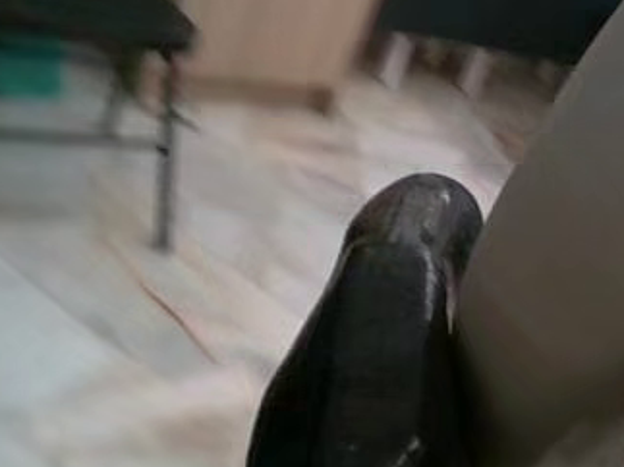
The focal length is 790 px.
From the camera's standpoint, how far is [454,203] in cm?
8.4

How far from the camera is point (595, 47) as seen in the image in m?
0.073

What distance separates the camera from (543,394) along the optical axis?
0.064 meters

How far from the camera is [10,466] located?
100.2 centimetres
